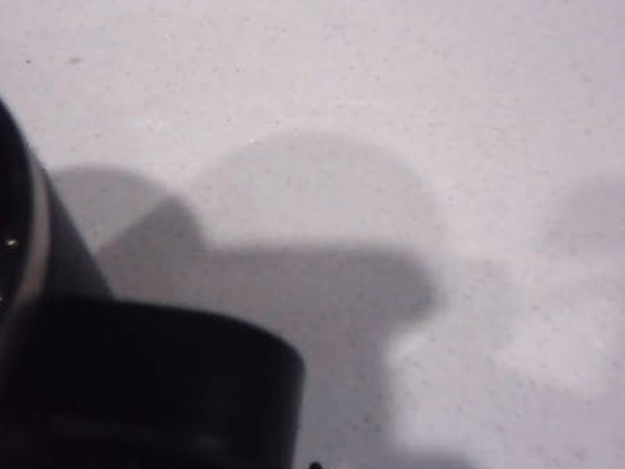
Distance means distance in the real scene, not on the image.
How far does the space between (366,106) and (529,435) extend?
124 mm

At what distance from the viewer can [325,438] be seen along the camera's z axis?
171 millimetres

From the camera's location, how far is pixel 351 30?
0.842ft

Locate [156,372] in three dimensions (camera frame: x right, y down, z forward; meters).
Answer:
(-0.019, 0.017, 0.079)

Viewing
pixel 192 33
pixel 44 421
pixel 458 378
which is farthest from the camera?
pixel 192 33

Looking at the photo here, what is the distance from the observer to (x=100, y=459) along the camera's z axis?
8.4 cm

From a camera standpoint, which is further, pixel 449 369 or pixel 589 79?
pixel 589 79

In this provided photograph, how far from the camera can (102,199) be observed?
0.693 feet

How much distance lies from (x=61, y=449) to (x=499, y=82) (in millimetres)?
208

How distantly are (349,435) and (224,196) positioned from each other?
0.09 metres

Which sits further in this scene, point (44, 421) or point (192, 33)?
point (192, 33)

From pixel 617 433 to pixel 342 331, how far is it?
3.02 inches

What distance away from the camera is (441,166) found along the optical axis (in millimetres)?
220

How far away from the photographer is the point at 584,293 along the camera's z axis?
19.5cm

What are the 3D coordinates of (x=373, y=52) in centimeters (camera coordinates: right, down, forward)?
(2.4, -7.0, 25.0)

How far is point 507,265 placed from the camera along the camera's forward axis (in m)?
0.20

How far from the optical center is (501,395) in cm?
17.8

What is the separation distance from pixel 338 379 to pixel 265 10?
0.16 m

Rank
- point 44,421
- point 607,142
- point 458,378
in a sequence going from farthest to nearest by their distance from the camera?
point 607,142, point 458,378, point 44,421

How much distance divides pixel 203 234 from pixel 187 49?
0.284 ft

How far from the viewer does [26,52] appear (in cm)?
24.8

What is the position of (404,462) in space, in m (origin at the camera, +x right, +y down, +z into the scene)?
(0.024, 0.060, 0.168)
